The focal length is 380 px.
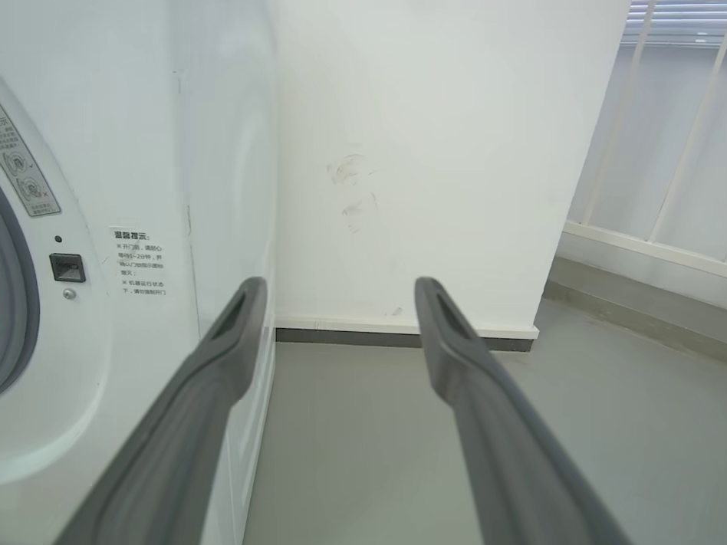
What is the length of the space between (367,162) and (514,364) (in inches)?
25.44

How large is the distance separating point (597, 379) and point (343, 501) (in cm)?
74.0

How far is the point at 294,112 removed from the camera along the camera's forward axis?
0.80 metres

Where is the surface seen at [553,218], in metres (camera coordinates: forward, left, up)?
(0.949, -0.461, 0.132)

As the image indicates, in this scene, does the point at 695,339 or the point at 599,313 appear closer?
the point at 695,339

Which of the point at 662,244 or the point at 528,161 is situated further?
the point at 662,244

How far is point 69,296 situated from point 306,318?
0.73 metres

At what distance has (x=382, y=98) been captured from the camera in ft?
2.65

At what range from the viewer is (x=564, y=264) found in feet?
5.11

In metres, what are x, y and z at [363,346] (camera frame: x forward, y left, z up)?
(1.041, -0.001, -0.200)

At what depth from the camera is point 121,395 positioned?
0.30 metres

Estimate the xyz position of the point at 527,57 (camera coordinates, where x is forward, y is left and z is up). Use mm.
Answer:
(800, -342, 450)

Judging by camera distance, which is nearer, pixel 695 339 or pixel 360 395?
pixel 360 395

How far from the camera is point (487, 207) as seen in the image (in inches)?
36.34

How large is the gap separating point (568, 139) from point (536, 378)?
0.58 m

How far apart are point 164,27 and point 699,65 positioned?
1590 mm

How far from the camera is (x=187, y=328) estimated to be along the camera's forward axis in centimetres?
27.8

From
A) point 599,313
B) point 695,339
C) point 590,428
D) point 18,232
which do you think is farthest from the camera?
point 599,313

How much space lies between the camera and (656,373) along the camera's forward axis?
1040mm

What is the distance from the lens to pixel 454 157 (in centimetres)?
87.0

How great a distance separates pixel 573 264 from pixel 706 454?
34.20 inches

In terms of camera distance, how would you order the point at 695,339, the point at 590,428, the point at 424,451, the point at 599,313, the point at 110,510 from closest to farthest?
the point at 110,510 → the point at 424,451 → the point at 590,428 → the point at 695,339 → the point at 599,313

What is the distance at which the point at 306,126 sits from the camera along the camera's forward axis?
81.7 cm
